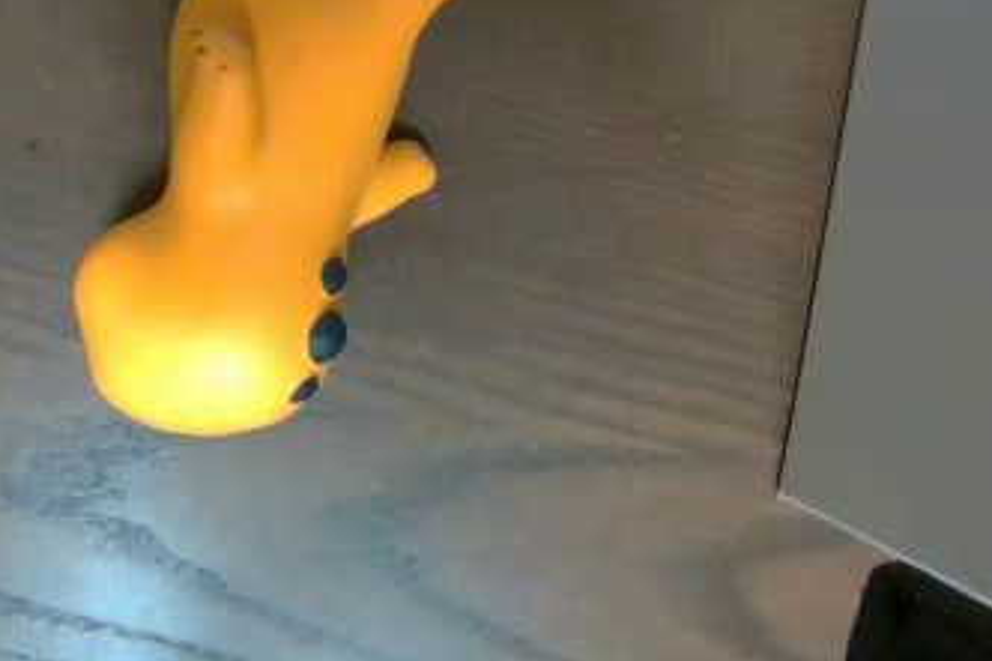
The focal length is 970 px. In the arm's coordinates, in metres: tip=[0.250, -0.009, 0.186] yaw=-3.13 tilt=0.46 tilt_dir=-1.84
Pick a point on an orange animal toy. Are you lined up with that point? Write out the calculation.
Orange animal toy: at (213, 273)
Where the gripper would land: (292, 401)
Error right in the picture ≈ -0.019 m
Error up in the picture ≈ 0.030 m
Picture right, in the arm's axes = (cos(yaw), sin(yaw)) = (cos(-3.13), sin(-3.13)) = (-1.000, -0.012)
Picture up, in the arm's axes = (-sin(yaw), cos(yaw)) = (0.012, -1.000)
Move = error right × picture right + error up × picture up = -0.019 × (-1.000, -0.012) + 0.030 × (0.012, -1.000) = (0.019, -0.030) m
Target = tip + move = (0.250, -0.009) + (0.019, -0.030) = (0.269, -0.039) m
Distance to move = √(0.019² + (-0.030)²) = 0.036 m
Lined up (within 0.02 m)? 0.036 ≥ 0.02, so no
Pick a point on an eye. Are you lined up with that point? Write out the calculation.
Eye: at (327, 330)
Where the gripper would land: (292, 401)
Error right in the picture ≈ 0.008 m
Error up in the picture ≈ 0.017 m
Picture right, in the arm's axes = (cos(yaw), sin(yaw)) = (cos(-3.13), sin(-3.13)) = (-1.000, -0.012)
Picture up, in the arm's axes = (-sin(yaw), cos(yaw)) = (0.012, -1.000)
Move = error right × picture right + error up × picture up = 0.008 × (-1.000, -0.012) + 0.017 × (0.012, -1.000) = (-0.008, -0.017) m
Target = tip + move = (0.250, -0.009) + (-0.008, -0.017) = (0.242, -0.026) m
Distance to move = √((-0.008)² + (-0.017)²) = 0.019 m
Lined up (within 0.02 m)? 0.019 < 0.02, so yes
